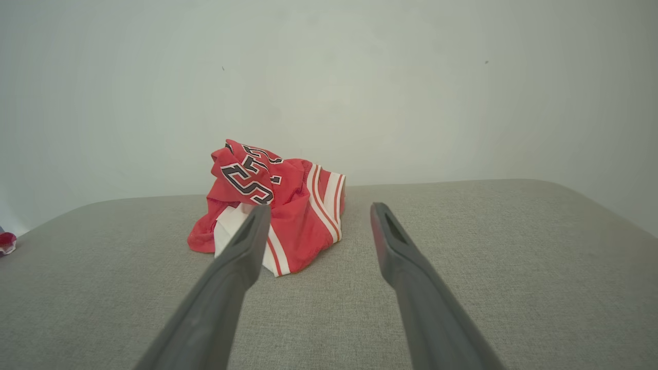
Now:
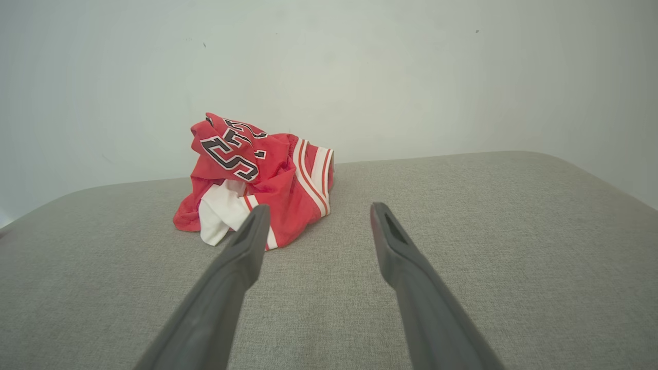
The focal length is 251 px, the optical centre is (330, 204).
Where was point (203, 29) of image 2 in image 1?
[223, 54]
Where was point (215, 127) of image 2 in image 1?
[235, 154]
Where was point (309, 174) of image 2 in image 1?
[322, 200]
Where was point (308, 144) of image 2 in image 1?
[321, 169]
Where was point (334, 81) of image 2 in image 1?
[346, 106]
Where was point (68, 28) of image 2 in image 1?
[94, 48]
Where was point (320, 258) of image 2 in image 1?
[331, 286]
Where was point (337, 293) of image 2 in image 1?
[350, 324]
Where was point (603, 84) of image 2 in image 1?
[611, 115]
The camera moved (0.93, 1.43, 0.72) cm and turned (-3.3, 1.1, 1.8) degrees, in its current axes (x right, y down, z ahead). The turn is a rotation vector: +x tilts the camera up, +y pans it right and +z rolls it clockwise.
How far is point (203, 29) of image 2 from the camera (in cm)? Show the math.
Same point in image 1: (223, 54)
Lens distortion: small
Without the rotation = (223, 54) rotated by (3.3, -1.1, -1.8) degrees = (208, 36)
Parallax in y = 36 - 29 = 7 px, too small to triangulate
Estimated depth ≈ 53.4 cm
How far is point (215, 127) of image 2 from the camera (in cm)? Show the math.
Same point in image 1: (235, 154)
Lens distortion: small
Without the rotation = (235, 154) rotated by (3.3, -1.1, -1.8) degrees = (226, 142)
Parallax in y = 142 - 127 = 15 px
Pixels from centre = 142 - 204 = -62 px
Depth = (focal length · move down - pixels from centre · move ahead) / parallax = (251 · 1.43 - (-62) · 0.72) / 15 = (358.93 - (-44.64)) / 15 = 403.57 / 15 = 26.9 cm
